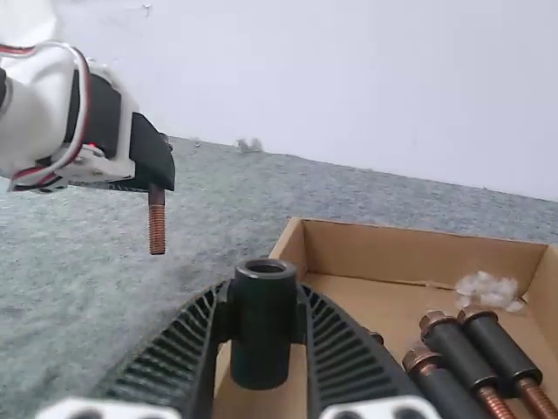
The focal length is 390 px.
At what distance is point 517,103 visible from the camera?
33.2 centimetres

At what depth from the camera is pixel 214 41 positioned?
45.8 cm

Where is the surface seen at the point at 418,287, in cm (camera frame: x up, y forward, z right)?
(-4.9, 23.9, 8.6)

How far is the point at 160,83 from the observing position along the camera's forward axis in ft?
1.740

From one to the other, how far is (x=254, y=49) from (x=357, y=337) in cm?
40.3

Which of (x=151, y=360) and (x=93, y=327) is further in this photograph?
(x=93, y=327)

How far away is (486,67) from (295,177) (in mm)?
191

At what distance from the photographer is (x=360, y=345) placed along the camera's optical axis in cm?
9.4

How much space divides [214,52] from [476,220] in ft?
1.104

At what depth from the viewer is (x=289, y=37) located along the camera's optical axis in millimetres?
411

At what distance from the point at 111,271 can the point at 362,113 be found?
0.917 ft

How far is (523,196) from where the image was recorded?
339 millimetres

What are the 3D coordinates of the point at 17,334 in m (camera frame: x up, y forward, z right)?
(-0.072, 0.221, -0.144)

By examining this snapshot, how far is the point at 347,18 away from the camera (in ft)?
1.228

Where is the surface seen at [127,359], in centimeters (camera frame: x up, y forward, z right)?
(-3.3, 8.6, -3.2)

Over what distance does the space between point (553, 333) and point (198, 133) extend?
44.3 cm

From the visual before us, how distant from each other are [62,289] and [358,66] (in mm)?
319

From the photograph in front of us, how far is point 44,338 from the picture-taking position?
0.217 meters

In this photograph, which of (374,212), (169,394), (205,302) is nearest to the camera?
(169,394)

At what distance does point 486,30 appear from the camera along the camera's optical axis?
32.3 cm

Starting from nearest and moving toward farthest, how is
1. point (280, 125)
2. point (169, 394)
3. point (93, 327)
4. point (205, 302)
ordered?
point (169, 394) < point (205, 302) < point (93, 327) < point (280, 125)

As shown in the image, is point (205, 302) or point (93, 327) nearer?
point (205, 302)
